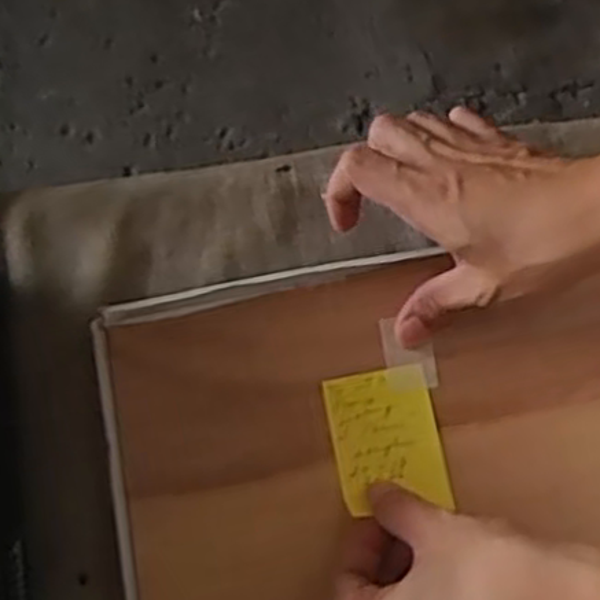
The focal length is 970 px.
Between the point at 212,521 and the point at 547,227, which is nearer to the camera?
the point at 547,227

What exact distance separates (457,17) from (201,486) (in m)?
1.111

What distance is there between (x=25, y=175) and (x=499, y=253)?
1103 mm

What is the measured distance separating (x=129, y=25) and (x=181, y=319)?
3.629 feet

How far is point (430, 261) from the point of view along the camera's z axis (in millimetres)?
499

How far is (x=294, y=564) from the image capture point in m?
0.462

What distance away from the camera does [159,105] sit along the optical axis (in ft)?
4.752

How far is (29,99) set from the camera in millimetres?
1465

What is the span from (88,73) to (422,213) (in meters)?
1.137

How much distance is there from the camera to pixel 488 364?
0.485 meters

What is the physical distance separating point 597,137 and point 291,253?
0.599ft

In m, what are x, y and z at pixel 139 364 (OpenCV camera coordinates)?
(-0.079, 0.032, 0.492)

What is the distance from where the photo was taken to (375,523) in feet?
1.477

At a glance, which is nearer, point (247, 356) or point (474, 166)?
point (474, 166)

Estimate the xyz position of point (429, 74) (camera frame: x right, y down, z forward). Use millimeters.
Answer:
(186, -325, 1379)

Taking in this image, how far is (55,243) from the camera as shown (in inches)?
20.87

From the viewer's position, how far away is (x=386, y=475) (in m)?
0.471

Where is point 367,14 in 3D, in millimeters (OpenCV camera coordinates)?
(101, -431, 1449)

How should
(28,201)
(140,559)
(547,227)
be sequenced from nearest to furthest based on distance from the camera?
(547,227), (140,559), (28,201)

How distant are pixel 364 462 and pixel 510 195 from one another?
14.7cm

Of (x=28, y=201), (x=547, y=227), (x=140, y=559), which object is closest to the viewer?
(x=547, y=227)

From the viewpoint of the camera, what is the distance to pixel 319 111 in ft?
4.618
